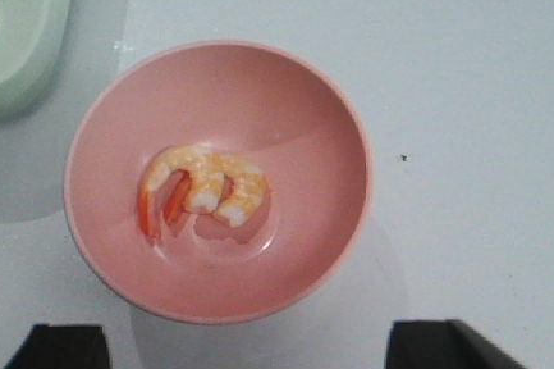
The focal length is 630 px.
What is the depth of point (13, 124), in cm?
35.8
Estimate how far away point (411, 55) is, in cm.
35.9
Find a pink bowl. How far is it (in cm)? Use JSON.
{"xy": [247, 99], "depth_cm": 31.8}
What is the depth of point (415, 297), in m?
0.308
